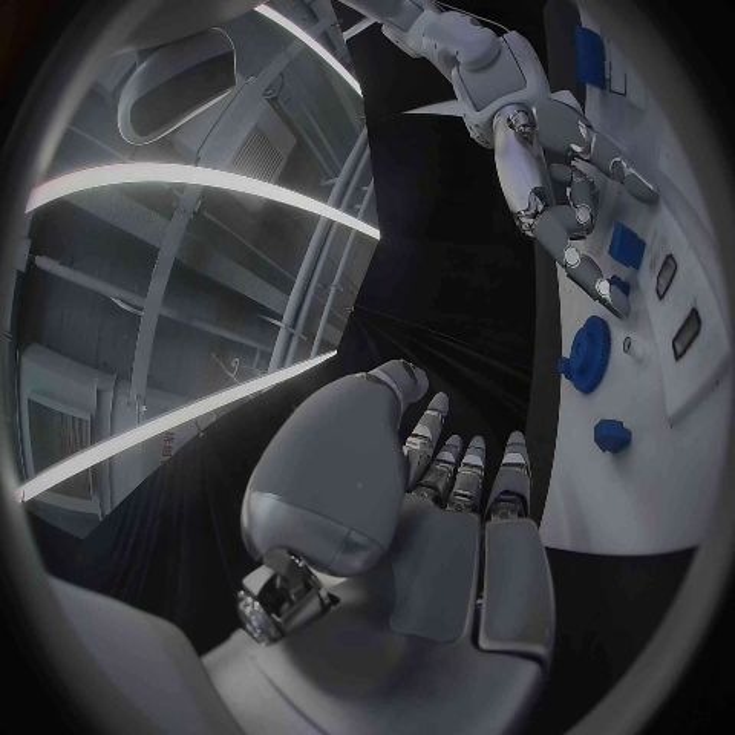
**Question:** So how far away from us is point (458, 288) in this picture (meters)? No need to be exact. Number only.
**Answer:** 1.3

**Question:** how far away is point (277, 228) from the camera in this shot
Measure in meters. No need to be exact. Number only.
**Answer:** 2.2

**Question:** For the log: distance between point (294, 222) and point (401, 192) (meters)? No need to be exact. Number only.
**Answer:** 1.6

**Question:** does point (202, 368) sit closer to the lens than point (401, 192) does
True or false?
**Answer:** False.

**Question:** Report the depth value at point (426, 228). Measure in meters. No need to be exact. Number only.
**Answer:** 1.4

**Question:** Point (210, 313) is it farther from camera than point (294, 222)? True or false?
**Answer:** False.

